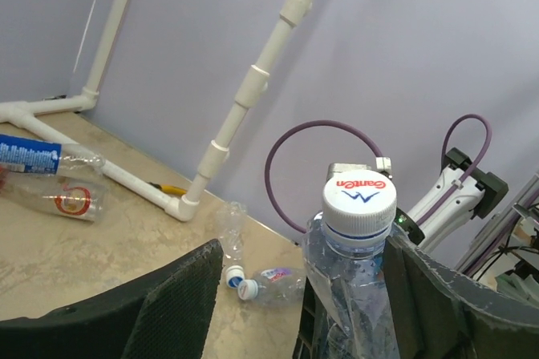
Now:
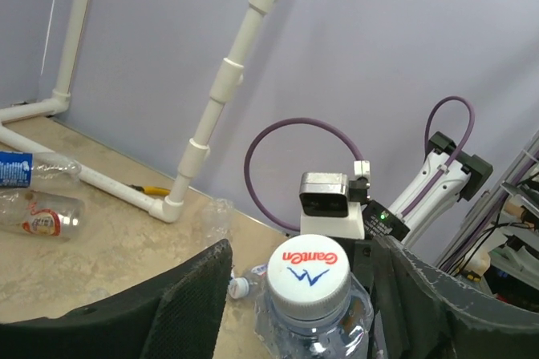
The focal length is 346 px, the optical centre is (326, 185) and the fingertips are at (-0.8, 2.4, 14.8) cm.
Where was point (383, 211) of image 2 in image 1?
[402, 215]
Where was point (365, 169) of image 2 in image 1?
[386, 164]
